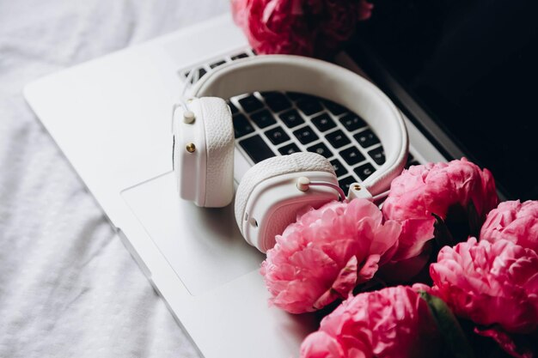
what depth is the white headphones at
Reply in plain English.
In camera coordinates, the white headphones has a depth of 0.678 m.
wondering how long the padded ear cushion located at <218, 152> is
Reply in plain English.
The estimated length of the padded ear cushion located at <218, 152> is 0.075 m.
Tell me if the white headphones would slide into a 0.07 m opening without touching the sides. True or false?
false
